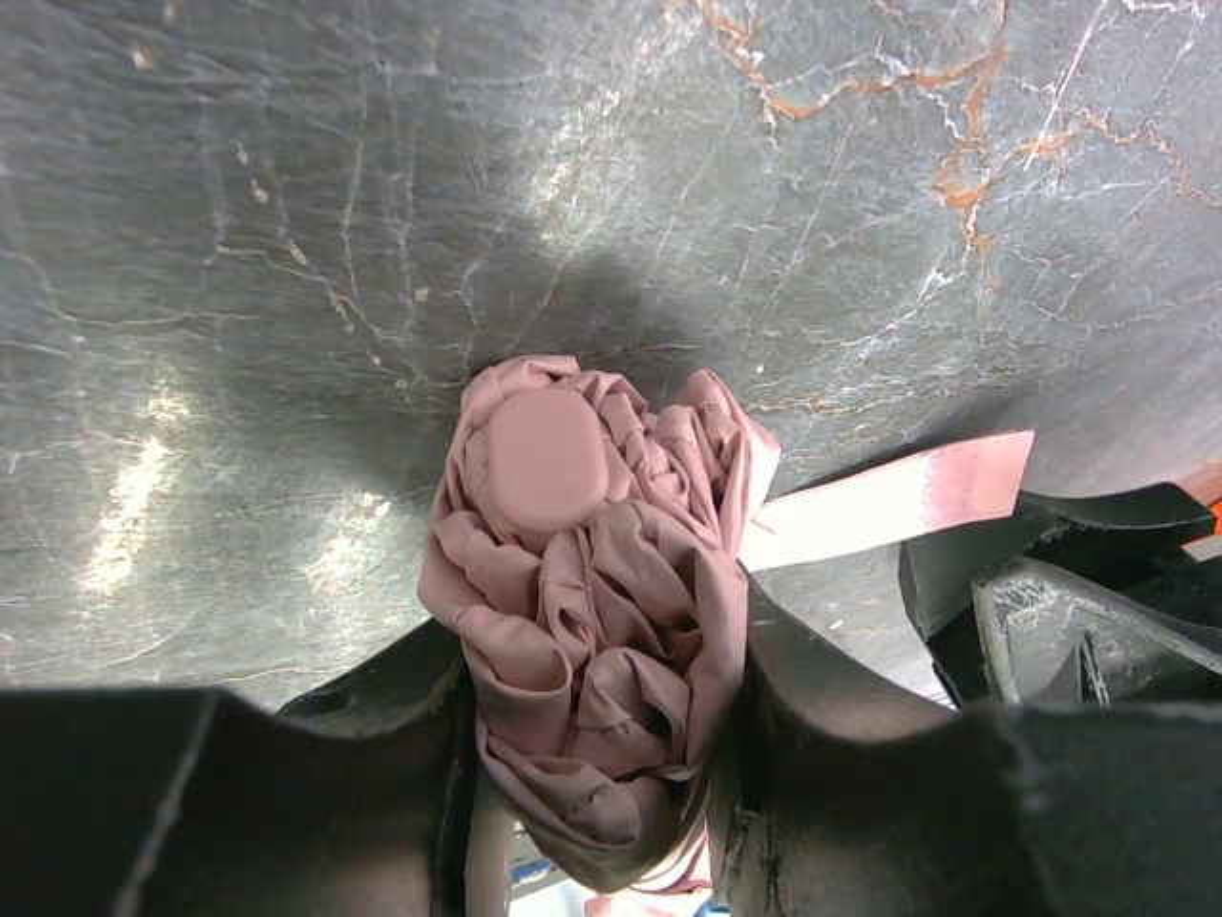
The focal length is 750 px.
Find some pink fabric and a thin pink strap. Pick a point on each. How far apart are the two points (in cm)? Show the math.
Pink fabric: pixel (600, 629), depth ≈ 9.2 cm
Thin pink strap: pixel (951, 486), depth ≈ 21.6 cm
Offset across the image ≈ 9.9 cm
Depth offset = 21.6 − 9.2 = 12.4 cm
Distance = √(offset across the image² + depth offset²) = √(9.9² + 12.4²) = 15.9 cm
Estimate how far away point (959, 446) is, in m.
0.207
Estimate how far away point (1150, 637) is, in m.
0.185
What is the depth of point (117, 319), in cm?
7.8
